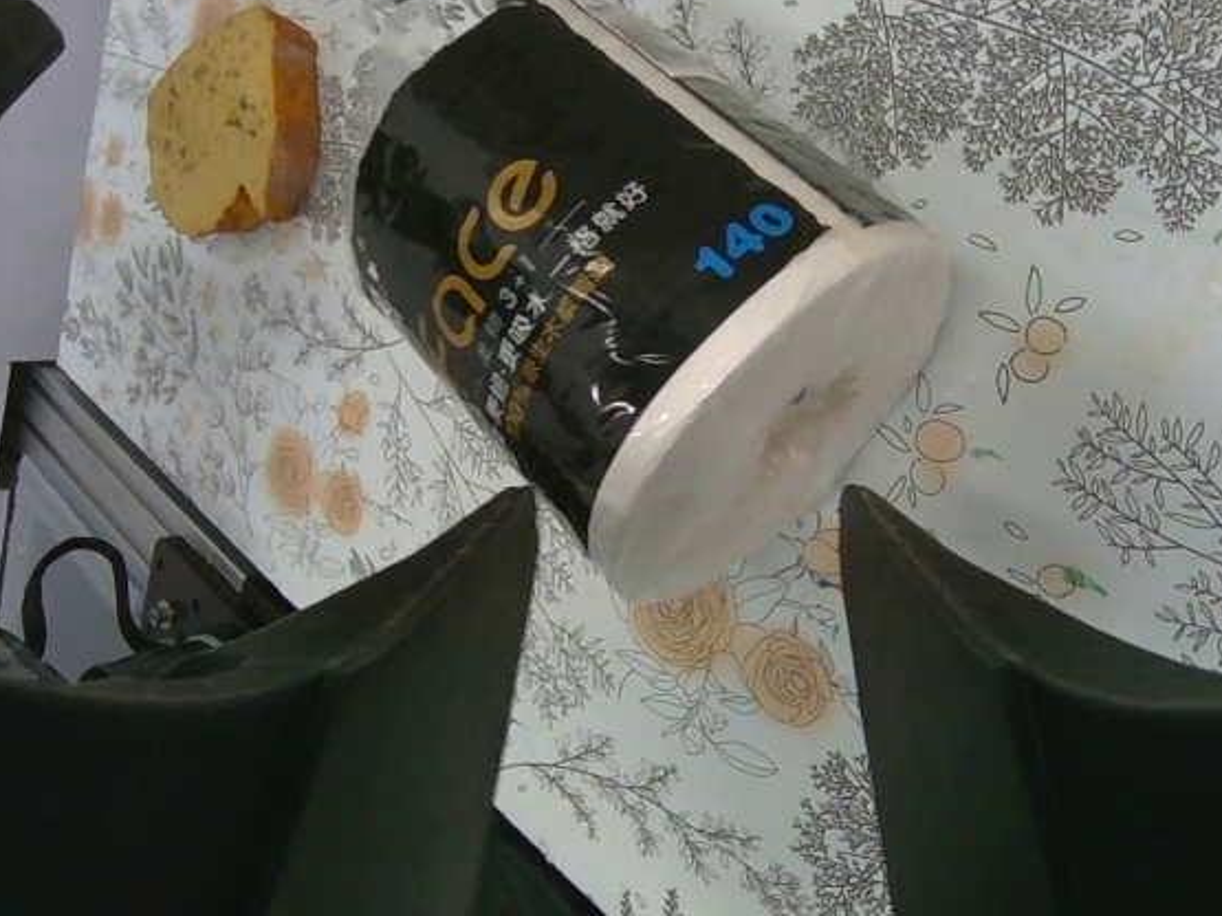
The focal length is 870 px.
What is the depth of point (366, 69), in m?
0.347
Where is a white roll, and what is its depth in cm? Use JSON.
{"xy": [701, 386], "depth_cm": 14.5}
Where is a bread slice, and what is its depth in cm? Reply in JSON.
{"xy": [232, 113], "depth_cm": 36.0}
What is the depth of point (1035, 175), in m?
0.205
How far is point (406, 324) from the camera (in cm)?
19.4
